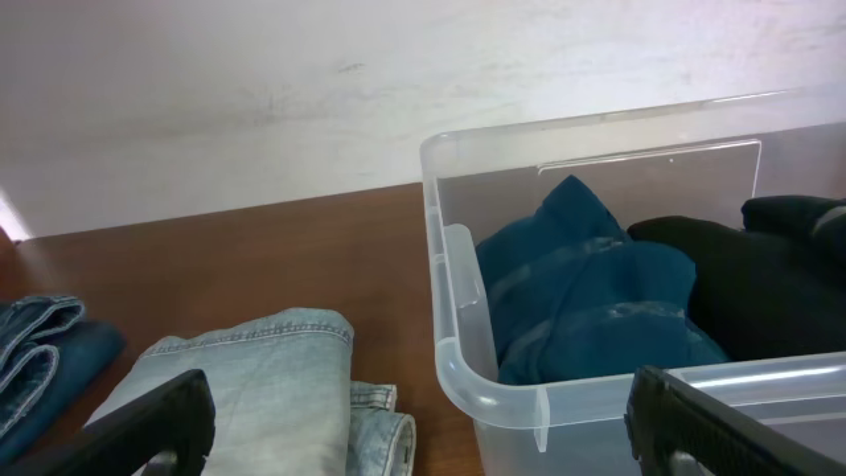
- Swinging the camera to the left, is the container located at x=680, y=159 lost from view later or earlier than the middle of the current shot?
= earlier
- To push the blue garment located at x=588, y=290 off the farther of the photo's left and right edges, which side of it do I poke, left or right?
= right
